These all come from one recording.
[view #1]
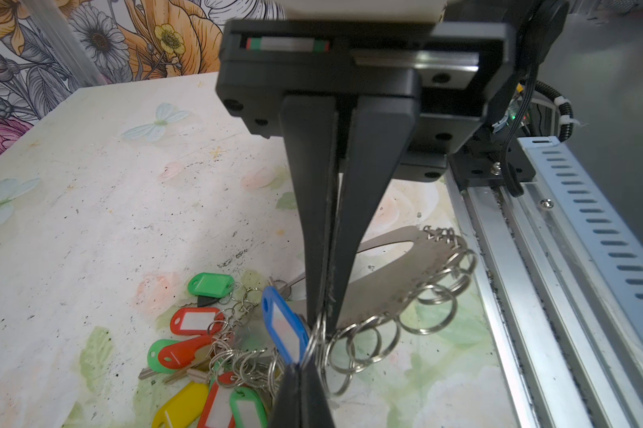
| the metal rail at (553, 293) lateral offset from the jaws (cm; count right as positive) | +19 |
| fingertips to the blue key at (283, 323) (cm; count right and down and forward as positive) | [-1, -1, +2] |
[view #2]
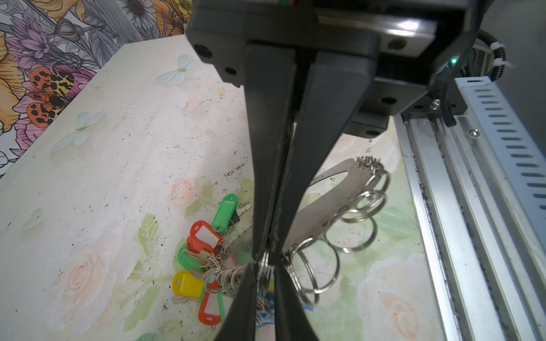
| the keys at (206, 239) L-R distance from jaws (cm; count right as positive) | -6 |
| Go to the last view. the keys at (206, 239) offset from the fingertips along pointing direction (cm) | 9 |
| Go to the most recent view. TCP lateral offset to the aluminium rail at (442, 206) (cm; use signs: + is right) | +18 |
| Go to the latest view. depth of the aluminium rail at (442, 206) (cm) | 20 |
